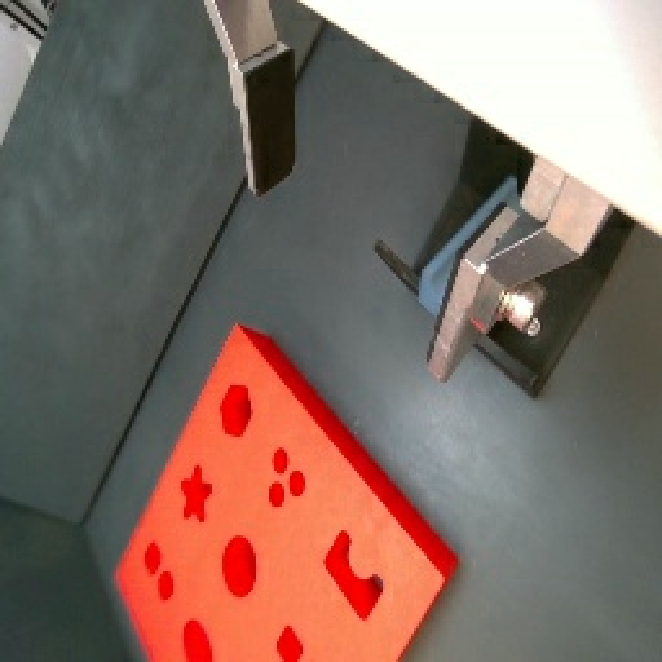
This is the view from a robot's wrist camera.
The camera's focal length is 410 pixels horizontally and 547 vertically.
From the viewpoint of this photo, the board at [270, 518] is 12.6 inches away.
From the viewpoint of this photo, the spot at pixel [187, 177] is 17.0 inches away.
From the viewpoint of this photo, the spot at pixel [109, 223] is 16.9 inches away.
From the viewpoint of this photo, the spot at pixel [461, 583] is 11.6 inches away.
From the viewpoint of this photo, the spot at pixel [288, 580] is 12.0 inches away.
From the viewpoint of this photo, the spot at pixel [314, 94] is 16.6 inches away.
